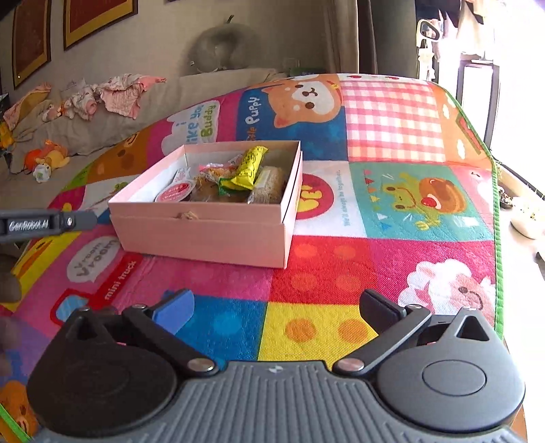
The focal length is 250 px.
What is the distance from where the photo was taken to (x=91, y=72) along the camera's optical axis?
108.1 centimetres

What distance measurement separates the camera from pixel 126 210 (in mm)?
236

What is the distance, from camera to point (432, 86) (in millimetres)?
396

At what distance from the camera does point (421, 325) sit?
73mm

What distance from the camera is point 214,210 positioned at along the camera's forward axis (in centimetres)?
21.9

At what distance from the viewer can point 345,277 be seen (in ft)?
0.761

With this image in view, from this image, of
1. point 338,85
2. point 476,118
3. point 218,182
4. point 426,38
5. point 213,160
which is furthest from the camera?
point 476,118

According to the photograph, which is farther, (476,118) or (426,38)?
(476,118)

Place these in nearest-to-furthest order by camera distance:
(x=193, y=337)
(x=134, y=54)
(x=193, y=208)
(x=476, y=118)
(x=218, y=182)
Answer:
(x=193, y=337) < (x=193, y=208) < (x=218, y=182) < (x=134, y=54) < (x=476, y=118)

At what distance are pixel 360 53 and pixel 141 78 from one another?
100.7 centimetres

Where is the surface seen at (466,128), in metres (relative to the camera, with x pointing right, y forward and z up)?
(0.390, 0.385, 0.209)

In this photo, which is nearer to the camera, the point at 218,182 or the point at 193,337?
the point at 193,337

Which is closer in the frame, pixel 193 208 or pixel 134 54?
pixel 193 208

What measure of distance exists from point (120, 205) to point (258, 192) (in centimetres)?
15.0

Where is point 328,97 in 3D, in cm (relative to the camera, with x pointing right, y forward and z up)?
(9.6, 42.3, 24.7)

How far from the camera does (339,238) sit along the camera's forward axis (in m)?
0.281

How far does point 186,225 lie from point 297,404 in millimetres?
211

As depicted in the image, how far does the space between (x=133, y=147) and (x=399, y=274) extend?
551 millimetres

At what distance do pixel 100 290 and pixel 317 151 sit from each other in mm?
388

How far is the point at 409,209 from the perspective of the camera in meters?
0.325

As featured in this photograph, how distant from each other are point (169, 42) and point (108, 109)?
0.490 metres

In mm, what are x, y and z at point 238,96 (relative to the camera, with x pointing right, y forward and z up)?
(-78, 463, 271)

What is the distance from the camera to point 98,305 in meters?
0.201
